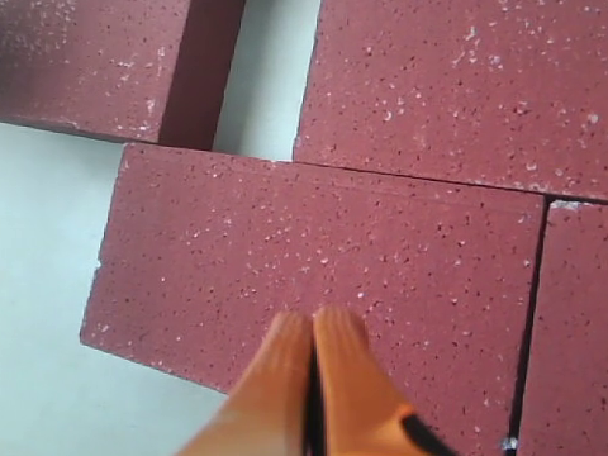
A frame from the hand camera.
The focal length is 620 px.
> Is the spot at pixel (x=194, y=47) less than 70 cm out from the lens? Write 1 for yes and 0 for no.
1
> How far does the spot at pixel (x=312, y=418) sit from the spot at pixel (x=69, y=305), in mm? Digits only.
390
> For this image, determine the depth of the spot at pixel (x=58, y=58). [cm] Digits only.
41.6
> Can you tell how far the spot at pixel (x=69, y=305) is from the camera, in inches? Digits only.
17.8
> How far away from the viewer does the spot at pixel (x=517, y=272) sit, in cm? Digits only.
26.0
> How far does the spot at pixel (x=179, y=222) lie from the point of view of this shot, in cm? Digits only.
35.0
